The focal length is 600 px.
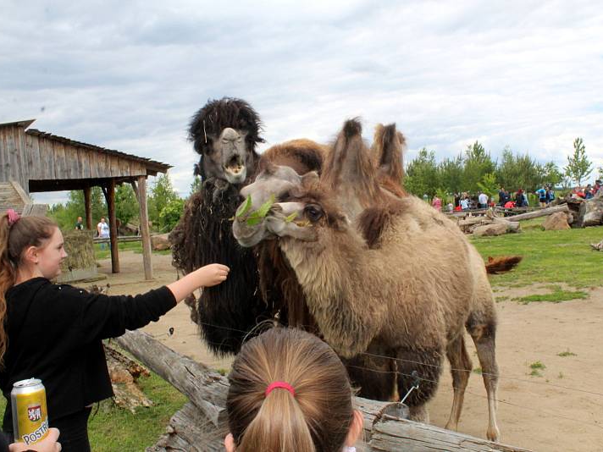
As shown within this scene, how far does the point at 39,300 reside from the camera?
2.50 meters

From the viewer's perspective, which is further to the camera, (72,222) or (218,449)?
(72,222)

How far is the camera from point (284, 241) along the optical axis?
3409mm

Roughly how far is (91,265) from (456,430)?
14.3 m

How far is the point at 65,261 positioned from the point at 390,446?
1520cm

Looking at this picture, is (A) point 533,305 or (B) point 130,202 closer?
(A) point 533,305

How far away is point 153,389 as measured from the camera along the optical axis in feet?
22.2

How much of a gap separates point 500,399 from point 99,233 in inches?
1188

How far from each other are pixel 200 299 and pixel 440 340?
1738 mm

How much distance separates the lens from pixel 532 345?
24.9 feet

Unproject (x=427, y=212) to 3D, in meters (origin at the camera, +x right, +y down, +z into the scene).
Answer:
(1.01, -0.11, 4.79)

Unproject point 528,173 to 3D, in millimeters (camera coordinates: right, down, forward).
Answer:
(19213, -4474, 50044)

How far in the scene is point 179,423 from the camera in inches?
157

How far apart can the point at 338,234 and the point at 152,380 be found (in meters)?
4.42

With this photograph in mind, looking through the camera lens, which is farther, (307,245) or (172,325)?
(172,325)

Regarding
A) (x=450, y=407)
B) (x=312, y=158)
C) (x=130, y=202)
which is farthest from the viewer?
(x=130, y=202)

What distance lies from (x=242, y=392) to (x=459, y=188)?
47.8 metres

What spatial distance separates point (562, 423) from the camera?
502cm

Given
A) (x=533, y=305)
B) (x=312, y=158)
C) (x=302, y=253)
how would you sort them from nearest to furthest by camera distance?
(x=302, y=253) < (x=312, y=158) < (x=533, y=305)

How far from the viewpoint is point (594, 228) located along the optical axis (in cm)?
2185

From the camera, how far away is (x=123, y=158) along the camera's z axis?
15.9 metres

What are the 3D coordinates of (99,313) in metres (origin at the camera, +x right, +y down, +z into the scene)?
(-0.83, 0.36, 2.48)

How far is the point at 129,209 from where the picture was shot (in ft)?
127
